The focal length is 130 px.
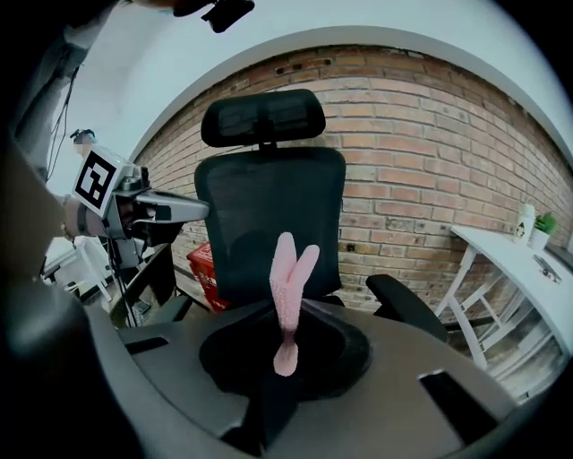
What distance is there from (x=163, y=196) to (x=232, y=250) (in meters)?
0.363

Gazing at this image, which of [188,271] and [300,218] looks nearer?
[300,218]

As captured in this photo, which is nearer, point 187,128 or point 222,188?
point 222,188

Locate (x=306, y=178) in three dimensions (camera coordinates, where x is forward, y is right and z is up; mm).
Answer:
(462, 69, 177)

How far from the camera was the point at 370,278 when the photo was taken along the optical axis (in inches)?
13.49

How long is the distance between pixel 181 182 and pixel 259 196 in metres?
0.818

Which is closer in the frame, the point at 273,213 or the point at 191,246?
the point at 273,213

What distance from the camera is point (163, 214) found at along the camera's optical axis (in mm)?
137

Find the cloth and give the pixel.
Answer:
[288,273]

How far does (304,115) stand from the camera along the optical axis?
0.336 metres

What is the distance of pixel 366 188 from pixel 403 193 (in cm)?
15.7

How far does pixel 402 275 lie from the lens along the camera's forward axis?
0.538 m

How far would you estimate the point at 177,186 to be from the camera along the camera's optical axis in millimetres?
860

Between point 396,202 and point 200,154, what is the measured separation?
1.053m

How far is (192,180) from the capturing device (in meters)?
0.773

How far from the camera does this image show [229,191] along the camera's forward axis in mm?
453

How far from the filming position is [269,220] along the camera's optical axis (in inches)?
18.80

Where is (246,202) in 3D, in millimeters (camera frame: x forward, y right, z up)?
(464, -145, 94)
